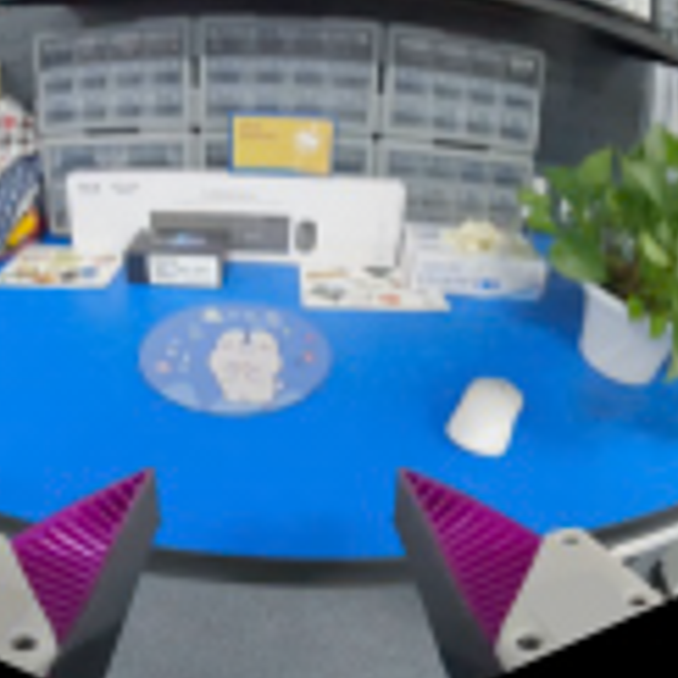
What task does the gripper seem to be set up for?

It seems to be about to move the computer mouse, perhaps onto the oval mat.

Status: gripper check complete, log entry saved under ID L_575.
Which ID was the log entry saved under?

The log entry was saved under ID L_575.

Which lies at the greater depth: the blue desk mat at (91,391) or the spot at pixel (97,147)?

The spot at pixel (97,147)

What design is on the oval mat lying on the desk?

It has a pale cartoon character in the middle with small shapes scattered around it.

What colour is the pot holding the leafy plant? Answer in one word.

White

